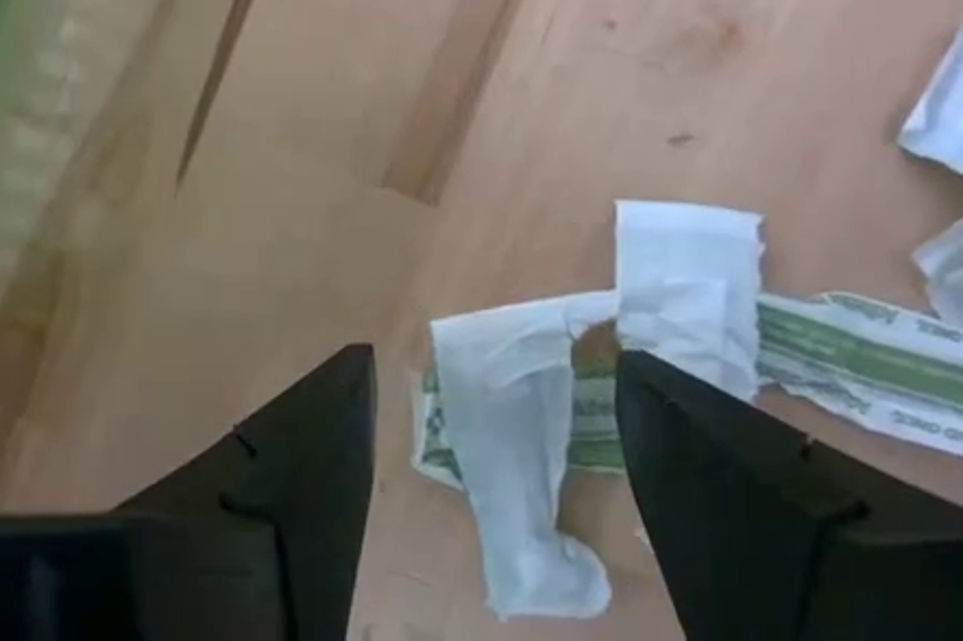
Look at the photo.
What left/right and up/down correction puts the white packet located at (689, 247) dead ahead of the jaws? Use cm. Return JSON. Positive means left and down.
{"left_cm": -3.2, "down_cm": -1.6}
